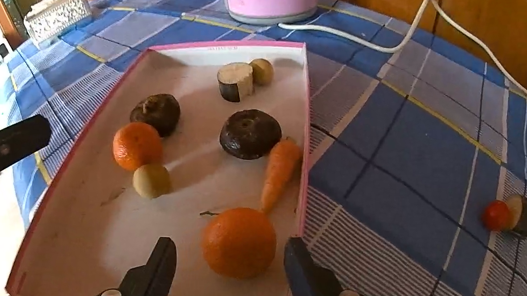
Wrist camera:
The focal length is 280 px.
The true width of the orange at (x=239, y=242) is 39 millimeters.
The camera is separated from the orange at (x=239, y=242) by 134 millimeters.
